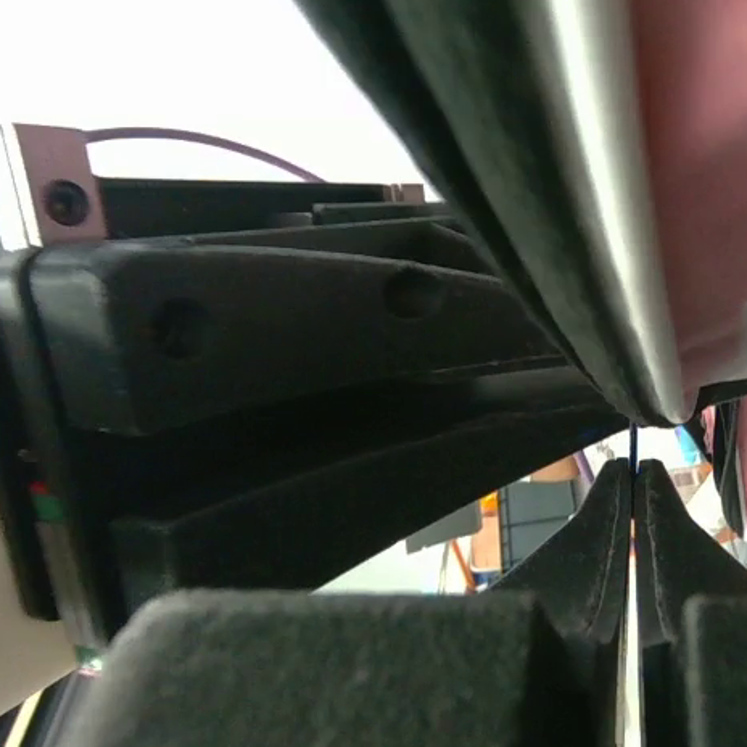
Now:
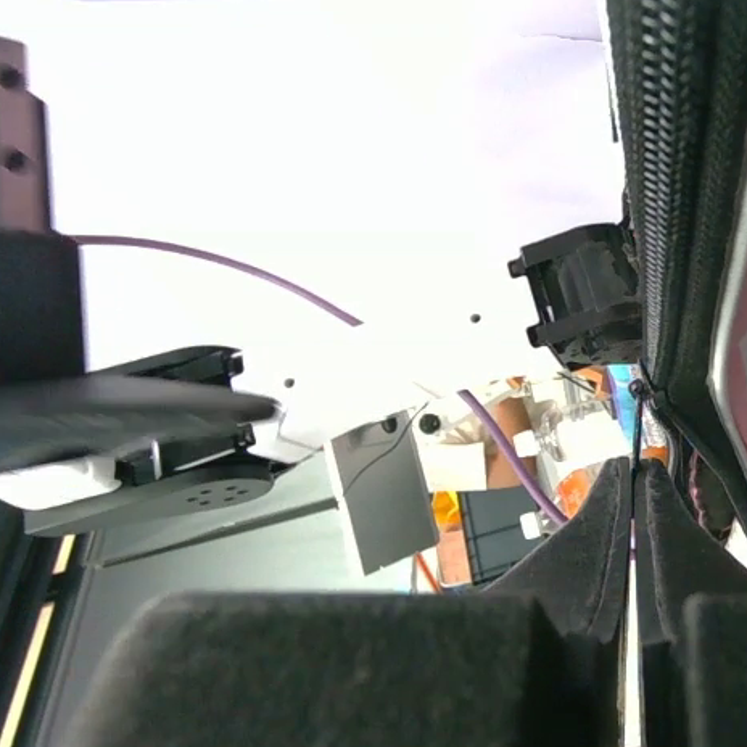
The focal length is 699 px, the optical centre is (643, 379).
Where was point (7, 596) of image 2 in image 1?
hidden
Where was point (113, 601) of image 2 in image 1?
hidden
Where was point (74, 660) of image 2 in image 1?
hidden
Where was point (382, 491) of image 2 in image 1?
hidden
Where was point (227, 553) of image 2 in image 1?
hidden
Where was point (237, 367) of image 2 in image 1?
hidden
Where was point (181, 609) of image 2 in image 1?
on the gripper
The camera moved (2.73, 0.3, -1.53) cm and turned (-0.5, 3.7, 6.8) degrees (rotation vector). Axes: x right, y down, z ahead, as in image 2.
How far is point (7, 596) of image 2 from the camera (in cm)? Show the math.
In image 1: hidden, so can't triangulate
Depth ~ 243.6 cm
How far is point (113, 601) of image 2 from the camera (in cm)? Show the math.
In image 1: hidden, so can't triangulate
Depth ~ 269.8 cm
